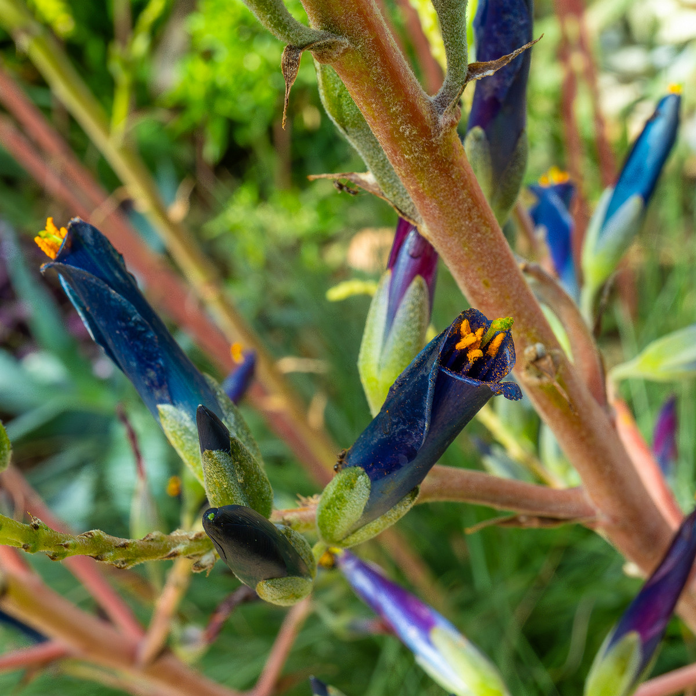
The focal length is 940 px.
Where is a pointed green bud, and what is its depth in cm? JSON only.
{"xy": [230, 467], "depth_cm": 14.1}
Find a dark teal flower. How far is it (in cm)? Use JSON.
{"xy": [417, 424], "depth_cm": 14.1}
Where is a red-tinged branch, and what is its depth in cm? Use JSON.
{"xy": [504, 495], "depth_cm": 16.1}
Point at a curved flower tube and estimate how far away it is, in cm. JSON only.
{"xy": [137, 337], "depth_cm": 16.3}
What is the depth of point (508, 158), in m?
0.163
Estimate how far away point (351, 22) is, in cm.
12.7
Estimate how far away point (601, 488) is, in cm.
16.7
